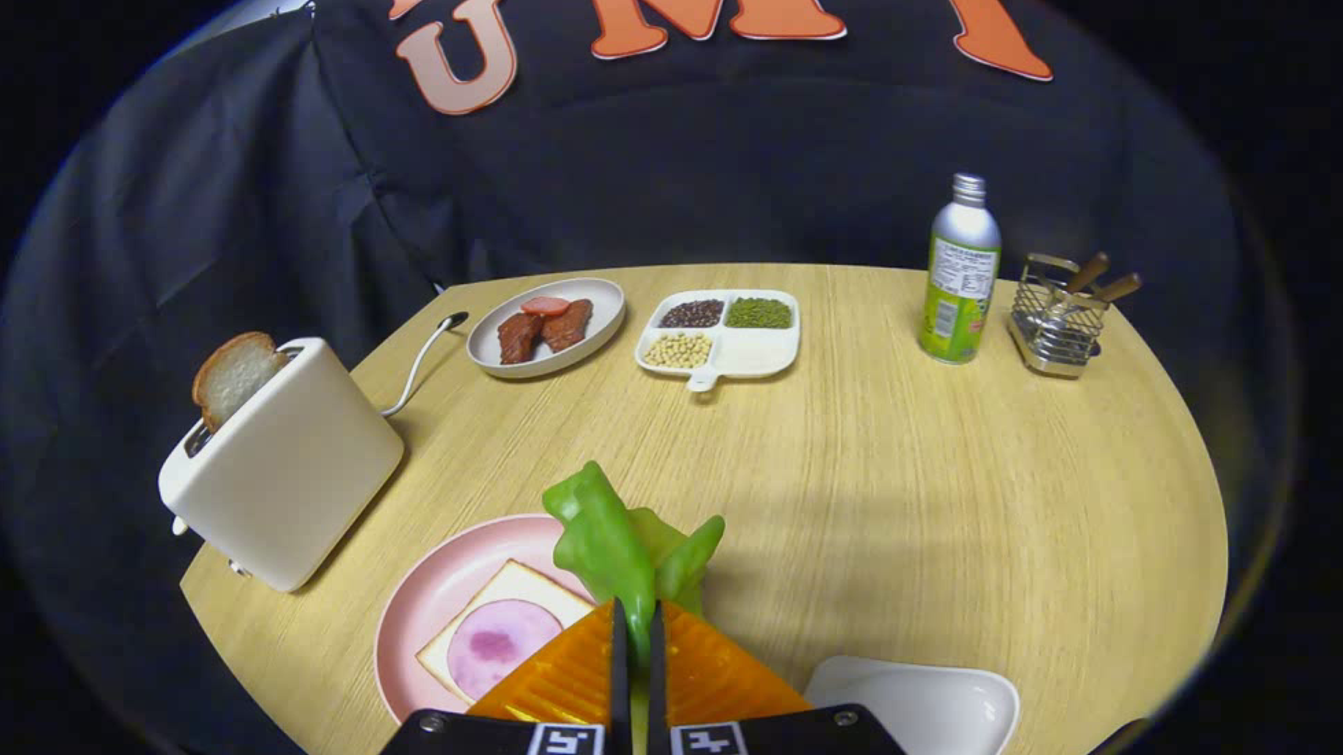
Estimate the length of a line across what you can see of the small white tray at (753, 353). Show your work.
True size ≈ 16.2 cm
Edge pixels: (638, 340), (799, 340)
Size in pixels = 799 − 638 = 161 px
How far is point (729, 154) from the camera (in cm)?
53.3
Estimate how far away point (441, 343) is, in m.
0.62
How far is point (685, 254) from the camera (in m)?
0.71
